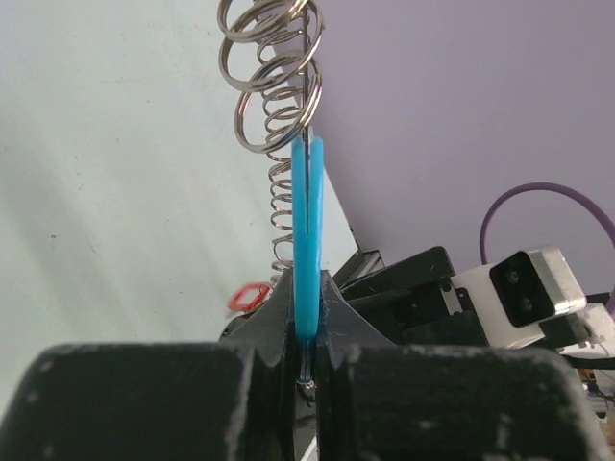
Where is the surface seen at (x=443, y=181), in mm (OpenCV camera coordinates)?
(265, -105, 748)

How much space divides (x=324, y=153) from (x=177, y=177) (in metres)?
0.43

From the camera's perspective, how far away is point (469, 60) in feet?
2.14

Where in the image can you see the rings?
[274,86]

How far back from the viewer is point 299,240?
9.4 cm

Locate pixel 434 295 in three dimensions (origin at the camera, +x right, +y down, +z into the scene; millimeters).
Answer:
(86, 43, 260)

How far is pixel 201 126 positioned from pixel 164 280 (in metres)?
0.23

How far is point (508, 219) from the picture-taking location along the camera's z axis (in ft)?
2.33

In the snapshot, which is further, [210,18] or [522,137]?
[522,137]

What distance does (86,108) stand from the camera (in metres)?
0.40

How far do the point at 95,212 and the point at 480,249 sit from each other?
2.227ft

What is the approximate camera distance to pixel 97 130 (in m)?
0.41

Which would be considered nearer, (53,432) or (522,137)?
(53,432)

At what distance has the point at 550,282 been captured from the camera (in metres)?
0.22

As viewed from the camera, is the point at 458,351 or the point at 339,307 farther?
the point at 339,307

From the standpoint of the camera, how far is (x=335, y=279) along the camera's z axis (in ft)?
2.34

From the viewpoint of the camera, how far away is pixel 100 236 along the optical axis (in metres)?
0.38

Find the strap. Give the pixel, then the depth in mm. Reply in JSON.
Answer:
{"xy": [307, 230], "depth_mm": 93}

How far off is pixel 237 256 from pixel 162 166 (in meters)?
0.15
